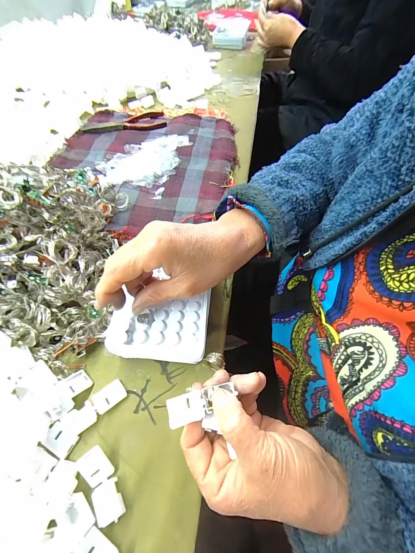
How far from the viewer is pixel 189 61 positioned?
0.622 m

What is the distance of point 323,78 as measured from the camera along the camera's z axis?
615 millimetres

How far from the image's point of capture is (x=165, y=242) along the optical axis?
181mm

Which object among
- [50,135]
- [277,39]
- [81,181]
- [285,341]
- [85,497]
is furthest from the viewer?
[277,39]

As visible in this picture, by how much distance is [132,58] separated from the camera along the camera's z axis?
1.838ft

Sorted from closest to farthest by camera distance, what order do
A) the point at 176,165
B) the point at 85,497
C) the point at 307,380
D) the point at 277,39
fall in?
1. the point at 85,497
2. the point at 307,380
3. the point at 176,165
4. the point at 277,39

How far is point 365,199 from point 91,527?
0.341 meters

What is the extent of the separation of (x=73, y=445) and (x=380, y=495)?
0.785ft

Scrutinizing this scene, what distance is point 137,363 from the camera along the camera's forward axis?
255 mm

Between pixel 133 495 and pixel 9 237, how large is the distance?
268 millimetres

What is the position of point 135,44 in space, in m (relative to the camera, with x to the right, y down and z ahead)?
(-0.173, -0.562, 0.587)

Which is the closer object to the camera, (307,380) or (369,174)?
(369,174)

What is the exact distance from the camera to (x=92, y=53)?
0.565 meters

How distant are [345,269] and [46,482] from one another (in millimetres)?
314

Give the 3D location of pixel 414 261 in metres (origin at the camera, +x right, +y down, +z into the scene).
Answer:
(0.153, -0.011, 0.180)

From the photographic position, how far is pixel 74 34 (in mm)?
570

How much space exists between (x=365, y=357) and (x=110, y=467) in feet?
0.782

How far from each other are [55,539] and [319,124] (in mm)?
964

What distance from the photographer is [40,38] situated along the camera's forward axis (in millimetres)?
597

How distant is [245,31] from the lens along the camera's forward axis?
0.821 metres

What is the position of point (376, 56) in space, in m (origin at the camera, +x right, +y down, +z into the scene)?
(0.392, -0.510, 0.561)

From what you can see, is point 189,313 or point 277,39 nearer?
point 189,313

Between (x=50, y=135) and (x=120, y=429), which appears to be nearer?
(x=120, y=429)
